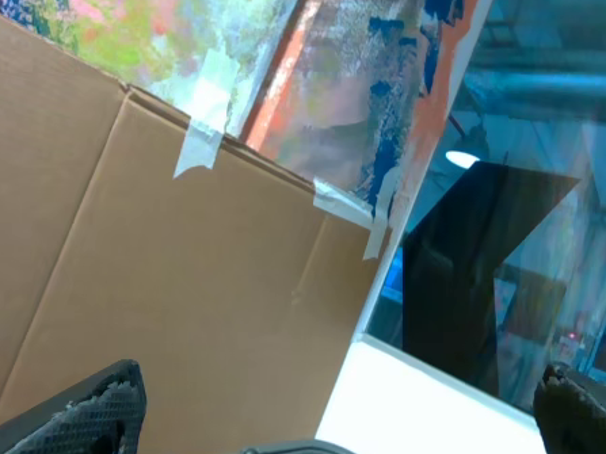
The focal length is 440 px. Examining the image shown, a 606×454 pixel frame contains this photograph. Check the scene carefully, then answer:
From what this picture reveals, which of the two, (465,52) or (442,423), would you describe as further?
(465,52)

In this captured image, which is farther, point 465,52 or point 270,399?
point 465,52

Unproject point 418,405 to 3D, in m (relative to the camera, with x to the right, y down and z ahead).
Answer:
(0.213, 0.330, 0.795)

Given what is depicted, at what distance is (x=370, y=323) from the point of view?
93.4 centimetres

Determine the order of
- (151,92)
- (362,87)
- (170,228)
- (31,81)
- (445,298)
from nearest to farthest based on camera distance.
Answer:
1. (31,81)
2. (151,92)
3. (170,228)
4. (362,87)
5. (445,298)

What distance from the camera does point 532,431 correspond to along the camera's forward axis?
2.209ft

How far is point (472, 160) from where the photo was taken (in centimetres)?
87.9

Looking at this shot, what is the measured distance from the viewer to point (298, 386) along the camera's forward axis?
81.4cm

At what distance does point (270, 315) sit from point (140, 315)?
0.220m

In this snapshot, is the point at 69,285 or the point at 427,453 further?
the point at 427,453

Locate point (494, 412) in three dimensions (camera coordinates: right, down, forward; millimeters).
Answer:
(322, 313, 714)

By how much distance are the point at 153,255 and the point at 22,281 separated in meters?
0.135

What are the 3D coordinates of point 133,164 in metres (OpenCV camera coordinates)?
(-0.185, -0.069, 0.501)

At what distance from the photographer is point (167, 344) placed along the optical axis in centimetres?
59.1

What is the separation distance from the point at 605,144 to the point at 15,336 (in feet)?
2.953

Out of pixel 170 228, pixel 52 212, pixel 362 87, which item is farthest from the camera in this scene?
pixel 362 87

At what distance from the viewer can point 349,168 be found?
76.6cm

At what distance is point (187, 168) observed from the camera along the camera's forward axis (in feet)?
1.798

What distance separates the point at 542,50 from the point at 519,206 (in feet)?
1.062

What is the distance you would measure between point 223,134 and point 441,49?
1.756 feet

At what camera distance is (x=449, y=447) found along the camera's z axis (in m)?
0.743

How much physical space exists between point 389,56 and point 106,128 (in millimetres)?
500

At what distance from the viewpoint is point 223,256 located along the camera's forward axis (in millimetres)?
619
